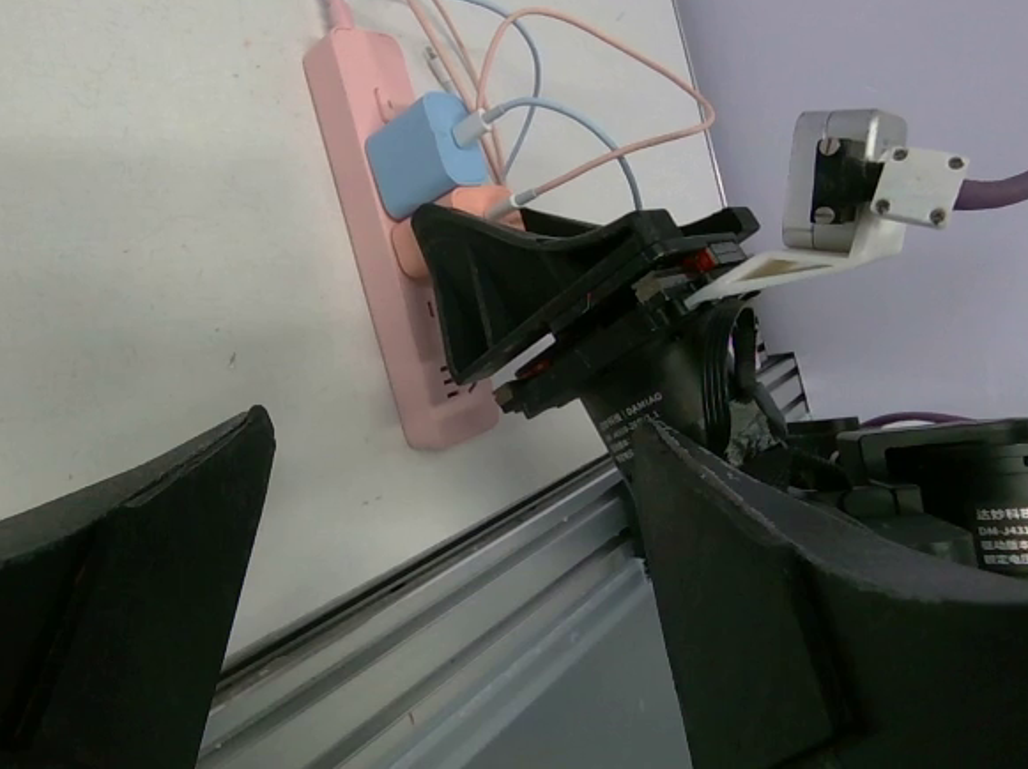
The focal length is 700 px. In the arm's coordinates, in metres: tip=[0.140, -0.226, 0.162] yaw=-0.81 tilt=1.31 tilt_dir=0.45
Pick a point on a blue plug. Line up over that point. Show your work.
Blue plug: at (416, 158)
Where the gripper would land: (148, 475)
Gap right in the picture ≈ 0.067 m
Gap up in the picture ≈ 0.135 m
Picture right, in the arm's axes = (cos(yaw), sin(yaw)) = (cos(-0.81), sin(-0.81)) = (0.689, -0.724)
Picture up, in the arm's axes = (-sin(yaw), cos(yaw)) = (0.724, 0.689)
Move = gap right · picture right + gap up · picture up = 0.067 · (0.689, -0.724) + 0.135 · (0.724, 0.689) = (0.144, 0.045) m
New position = tip + move = (0.140, -0.226) + (0.144, 0.045) = (0.284, -0.181) m
Length of the move = √(0.144² + 0.045²) = 0.151 m
Already lined up (within 0.02 m)? 0.151 ≥ 0.02, so no
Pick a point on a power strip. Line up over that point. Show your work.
Power strip: at (358, 69)
Where the gripper would land: (148, 475)
Gap right in the picture ≈ 0.054 m
Gap up in the picture ≈ 0.186 m
Picture right, in the arm's axes = (cos(yaw), sin(yaw)) = (cos(-0.81), sin(-0.81)) = (0.689, -0.724)
Picture up, in the arm's axes = (-sin(yaw), cos(yaw)) = (0.724, 0.689)
Move = gap right · picture right + gap up · picture up = 0.054 · (0.689, -0.724) + 0.186 · (0.724, 0.689) = (0.172, 0.089) m
New position = tip + move = (0.140, -0.226) + (0.172, 0.089) = (0.312, -0.137) m
Length of the move = √(0.172² + 0.089²) = 0.194 m
Already lined up (within 0.02 m)? 0.194 ≥ 0.02, so no
